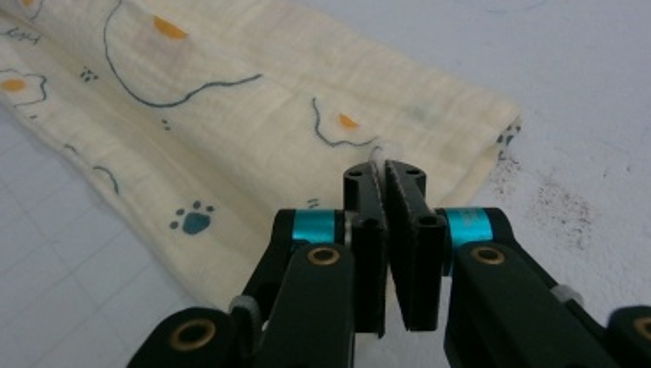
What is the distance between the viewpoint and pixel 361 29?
20.3 cm

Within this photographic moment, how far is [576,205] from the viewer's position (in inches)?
5.41

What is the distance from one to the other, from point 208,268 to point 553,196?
0.126 metres

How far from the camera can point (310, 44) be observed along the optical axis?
0.615 ft

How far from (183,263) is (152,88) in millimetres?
86

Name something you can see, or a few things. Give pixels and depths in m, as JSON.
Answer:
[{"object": "cloth", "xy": [234, 103], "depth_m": 0.154}]

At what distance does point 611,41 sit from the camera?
18.3cm

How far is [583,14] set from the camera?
19.5 centimetres

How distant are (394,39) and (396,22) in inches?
0.59

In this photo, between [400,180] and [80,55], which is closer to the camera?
[400,180]

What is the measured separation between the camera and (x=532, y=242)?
132 mm

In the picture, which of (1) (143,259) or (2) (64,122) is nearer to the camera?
(1) (143,259)

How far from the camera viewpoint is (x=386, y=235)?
0.253ft

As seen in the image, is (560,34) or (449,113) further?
(560,34)

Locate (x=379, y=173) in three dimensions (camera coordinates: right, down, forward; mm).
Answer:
(16, -3, 112)

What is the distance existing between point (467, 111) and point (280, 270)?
108mm

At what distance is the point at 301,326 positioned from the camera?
5.4 cm

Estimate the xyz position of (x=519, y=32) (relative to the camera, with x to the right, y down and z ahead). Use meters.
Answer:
(0.100, -0.078, 0.192)
